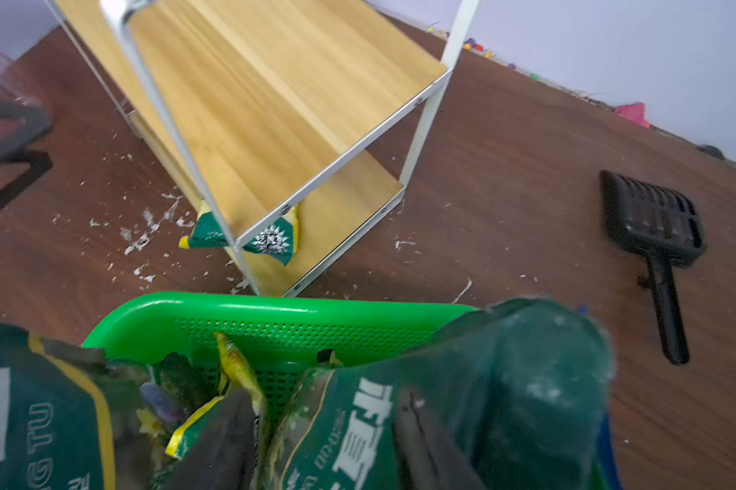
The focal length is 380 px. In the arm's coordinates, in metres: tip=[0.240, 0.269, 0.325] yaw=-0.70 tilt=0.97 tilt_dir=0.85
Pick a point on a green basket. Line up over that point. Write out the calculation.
Green basket: at (279, 331)
Spot straight below the gripper: (314, 419)
Gap right in the image ≈ -0.029 m
Gap up in the image ≈ 0.066 m
Image right, in the arm's axes = (cos(yaw), sin(yaw)) = (cos(-0.70), sin(-0.70)) = (0.765, -0.644)
Image up, in the arm's axes = (-sin(yaw), cos(yaw)) = (0.644, 0.765)
Move = gap right · image right + gap up · image up = -0.029 · (0.765, -0.644) + 0.066 · (0.644, 0.765) = (0.020, 0.069) m
Target = tip + move = (0.240, 0.269) + (0.020, 0.069) = (0.260, 0.338) m
Distance to move = √(0.020² + 0.069²) = 0.072 m
Lined up already (within 0.02 m)? 0.072 ≥ 0.02, so no
